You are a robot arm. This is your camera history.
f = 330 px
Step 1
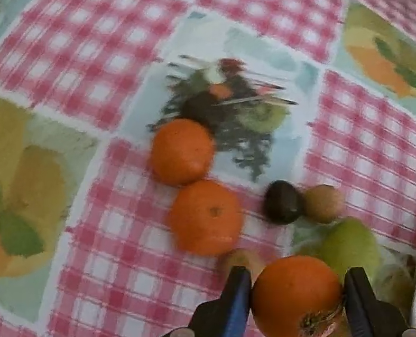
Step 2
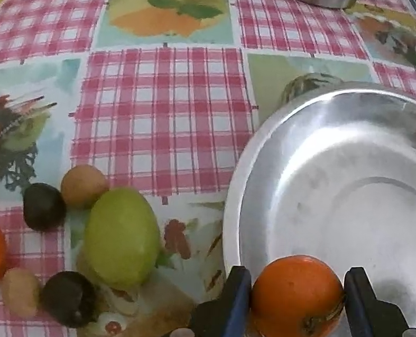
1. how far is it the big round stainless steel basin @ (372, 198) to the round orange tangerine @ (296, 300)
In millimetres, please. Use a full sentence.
Between the big round stainless steel basin @ (372, 198) and the round orange tangerine @ (296, 300), the distance is 134 mm.
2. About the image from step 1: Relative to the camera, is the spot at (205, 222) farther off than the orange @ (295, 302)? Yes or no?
yes
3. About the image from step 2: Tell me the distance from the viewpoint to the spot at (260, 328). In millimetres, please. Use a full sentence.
The range from the camera to the spot at (260, 328) is 105 mm.
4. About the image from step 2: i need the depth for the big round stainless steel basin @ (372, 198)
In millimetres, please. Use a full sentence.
The camera sees the big round stainless steel basin @ (372, 198) at a depth of 198 mm.
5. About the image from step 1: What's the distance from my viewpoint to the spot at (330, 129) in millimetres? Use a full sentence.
The spot at (330, 129) lies at roughly 226 mm from the camera.
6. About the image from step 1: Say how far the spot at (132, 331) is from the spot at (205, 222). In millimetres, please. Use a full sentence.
The 3D distance between the spot at (132, 331) and the spot at (205, 222) comes to 75 mm.
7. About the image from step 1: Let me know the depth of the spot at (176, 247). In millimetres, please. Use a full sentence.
Along the camera's viewing axis, the spot at (176, 247) is 180 mm out.
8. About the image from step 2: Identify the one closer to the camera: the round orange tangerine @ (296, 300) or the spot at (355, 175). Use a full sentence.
Of the round orange tangerine @ (296, 300) and the spot at (355, 175), the shallower in depth is the round orange tangerine @ (296, 300).
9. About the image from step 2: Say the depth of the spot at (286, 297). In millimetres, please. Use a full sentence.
Relative to the camera, the spot at (286, 297) sits at a depth of 97 mm.
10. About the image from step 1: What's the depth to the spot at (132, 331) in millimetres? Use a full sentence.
The picture puts the spot at (132, 331) at a depth of 160 mm.
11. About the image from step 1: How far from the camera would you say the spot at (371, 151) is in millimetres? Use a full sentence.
The depth of the spot at (371, 151) is 228 mm.
